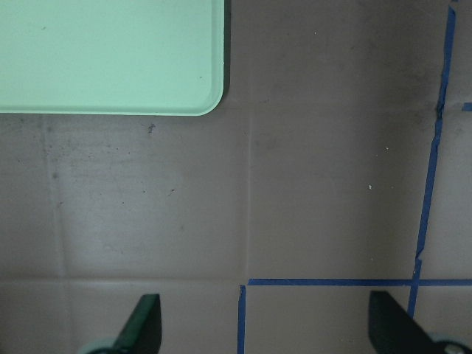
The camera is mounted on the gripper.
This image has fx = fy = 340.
### pointing at the mint-green tray @ column 100, row 57: required horizontal and vertical move
left 6.8 inches; up 6.8 inches

### What is the depth gap between the gripper fingertips and the mint-green tray @ column 100, row 57, along the approach direction only?
9.9 inches

